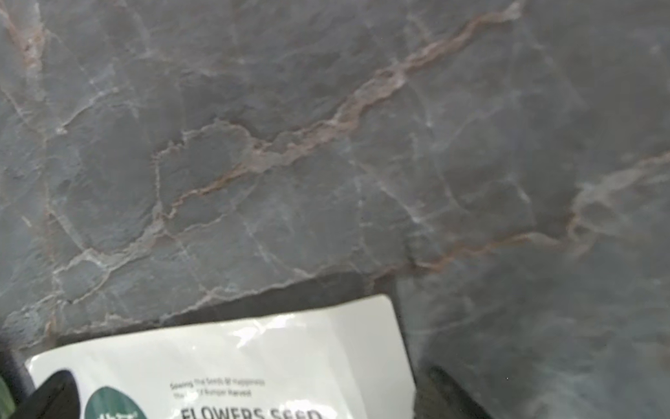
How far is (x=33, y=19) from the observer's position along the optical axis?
103mm

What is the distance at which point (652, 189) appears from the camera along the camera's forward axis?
9.2 cm

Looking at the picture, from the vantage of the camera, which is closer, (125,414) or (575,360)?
(575,360)

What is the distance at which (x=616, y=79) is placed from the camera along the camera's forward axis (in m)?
0.088

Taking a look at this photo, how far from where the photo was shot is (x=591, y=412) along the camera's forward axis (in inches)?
4.14

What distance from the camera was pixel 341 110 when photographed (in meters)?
0.097

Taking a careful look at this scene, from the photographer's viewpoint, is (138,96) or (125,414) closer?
(138,96)

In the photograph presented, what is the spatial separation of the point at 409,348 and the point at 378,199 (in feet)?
0.107

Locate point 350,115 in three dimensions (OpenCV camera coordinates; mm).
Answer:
(3, -20, 97)

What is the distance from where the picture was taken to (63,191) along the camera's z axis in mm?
115

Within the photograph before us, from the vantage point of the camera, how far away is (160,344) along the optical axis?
0.394 ft

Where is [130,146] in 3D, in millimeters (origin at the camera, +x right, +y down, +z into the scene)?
(-55, -16, 108)

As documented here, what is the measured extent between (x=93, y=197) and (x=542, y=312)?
0.366 ft

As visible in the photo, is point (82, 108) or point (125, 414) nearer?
point (82, 108)

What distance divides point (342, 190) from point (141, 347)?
0.073 m

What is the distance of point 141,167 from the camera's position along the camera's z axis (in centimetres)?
10.9

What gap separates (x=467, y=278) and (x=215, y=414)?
0.075m

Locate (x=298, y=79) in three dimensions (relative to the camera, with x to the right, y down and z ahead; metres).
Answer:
(-0.009, -0.028, 0.096)

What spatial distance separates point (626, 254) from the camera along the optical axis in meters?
0.096

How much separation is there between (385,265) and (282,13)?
58mm

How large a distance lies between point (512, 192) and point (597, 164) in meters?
0.015
